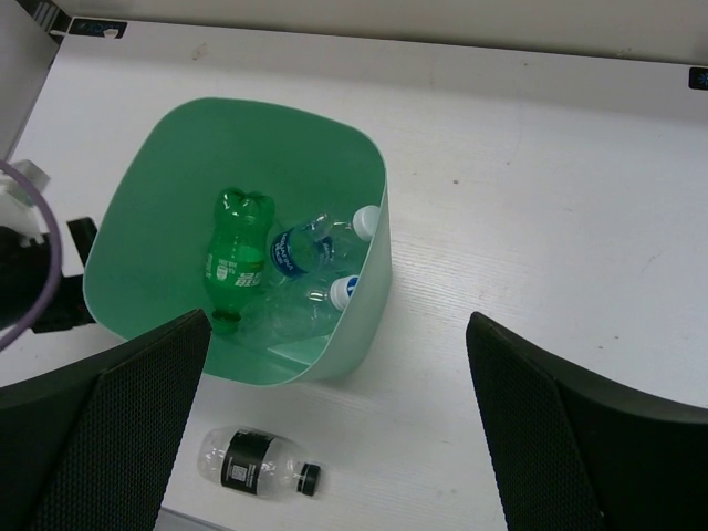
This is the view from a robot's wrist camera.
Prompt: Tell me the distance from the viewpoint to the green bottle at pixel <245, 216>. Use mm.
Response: Approx. 439 mm

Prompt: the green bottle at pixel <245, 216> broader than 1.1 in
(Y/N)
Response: Y

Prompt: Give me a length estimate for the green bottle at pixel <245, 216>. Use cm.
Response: Approx. 15.7 cm

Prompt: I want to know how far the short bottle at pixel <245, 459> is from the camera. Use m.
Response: Approx. 0.466 m

